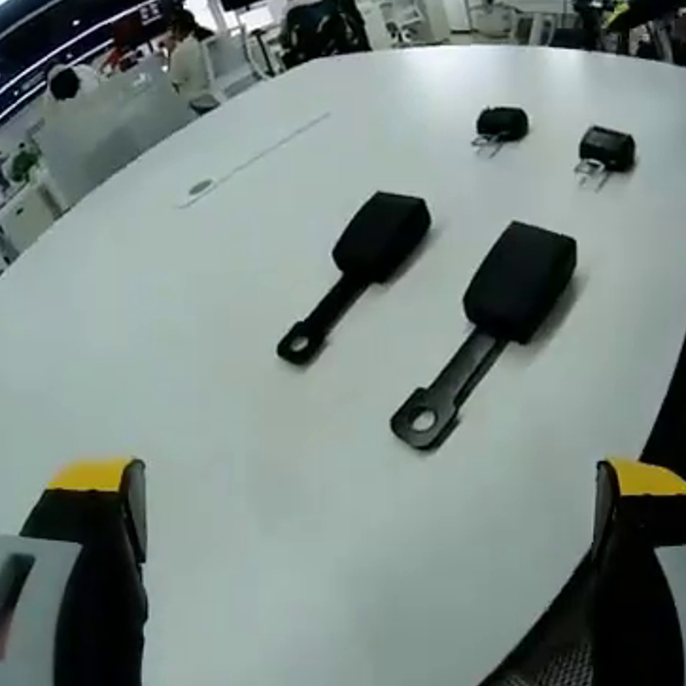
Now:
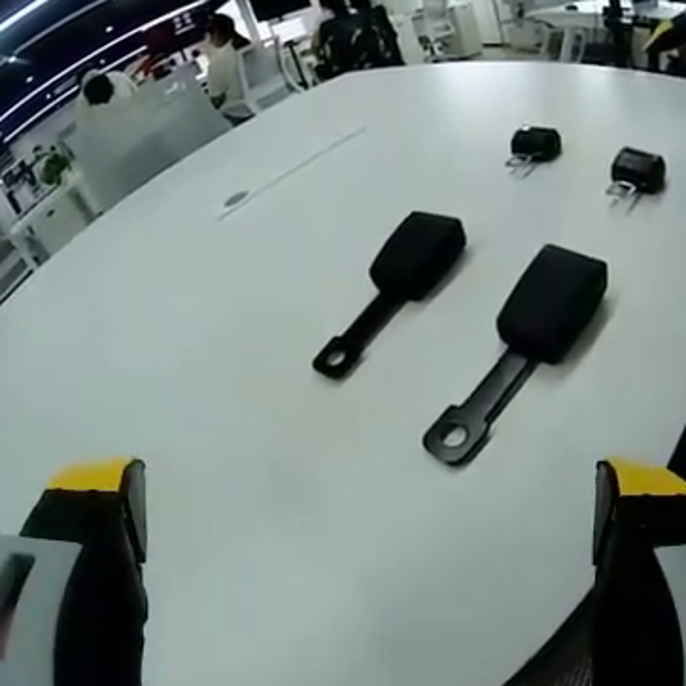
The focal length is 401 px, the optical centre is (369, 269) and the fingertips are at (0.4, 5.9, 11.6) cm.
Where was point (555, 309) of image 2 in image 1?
[523, 287]
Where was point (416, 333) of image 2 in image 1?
[381, 315]
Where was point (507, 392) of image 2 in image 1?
[475, 373]
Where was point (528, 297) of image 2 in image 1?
[494, 276]
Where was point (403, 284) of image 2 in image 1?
[366, 266]
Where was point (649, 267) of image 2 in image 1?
[619, 244]
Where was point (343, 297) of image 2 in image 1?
[308, 281]
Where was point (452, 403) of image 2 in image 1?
[420, 386]
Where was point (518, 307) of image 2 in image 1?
[485, 286]
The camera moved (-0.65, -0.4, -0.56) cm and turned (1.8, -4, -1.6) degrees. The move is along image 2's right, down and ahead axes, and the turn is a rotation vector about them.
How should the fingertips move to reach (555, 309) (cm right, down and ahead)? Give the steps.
Same point in image 1: (523, 287)
Lens distortion: too large to triangulate
Estimated depth ≈ 21.8 cm
Right of the camera ≈ 10.9 cm
Down from the camera ≈ 2.4 cm
Offset = (right, down, depth) - fingertips = (10.9, 2.4, 21.8) - (0.4, 5.9, 11.6) = (10.5, -3.5, 10.2) cm
If I closed now, would that point be between the fingertips? no
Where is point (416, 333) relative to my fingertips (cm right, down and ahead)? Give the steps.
Same point in image 1: (381, 315)
Lens distortion: small
Corrected for the turn = (381, 315) rotated by (-1.8, 4, 1.6) degrees = (408, 329)
Parallax in x = 408 - 416 = -8 px, too small to triangulate
Estimated depth ≈ 27.5 cm
Right of the camera = (x - centre x) * depth / focal length = (416 - 369) * 27.5 / 401 = 3.2 cm
Down from the camera = (y - centre y) * depth / focal length = (333 - 269) * 27.5 / 401 = 4.4 cm
Offset = (right, down, depth) - fingertips = (3.2, 4.4, 27.5) - (0.4, 5.9, 11.6) = (2.8, -1.5, 15.9) cm
If I closed now, would that point be between the fingertips? no
